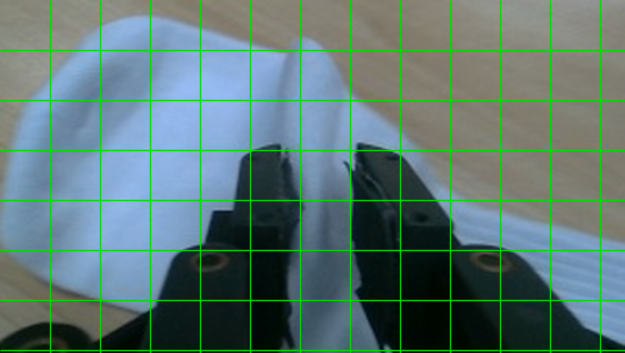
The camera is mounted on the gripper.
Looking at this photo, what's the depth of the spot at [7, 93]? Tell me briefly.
14.1 cm or so.
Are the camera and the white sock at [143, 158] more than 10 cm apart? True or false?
true
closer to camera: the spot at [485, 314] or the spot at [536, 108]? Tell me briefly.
The spot at [485, 314], it seems.
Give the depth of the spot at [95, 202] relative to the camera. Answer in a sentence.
That's 13.2 cm.
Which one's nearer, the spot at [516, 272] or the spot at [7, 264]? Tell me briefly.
Should be the spot at [516, 272].
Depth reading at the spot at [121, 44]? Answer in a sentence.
It's roughly 14.1 cm from the lens.
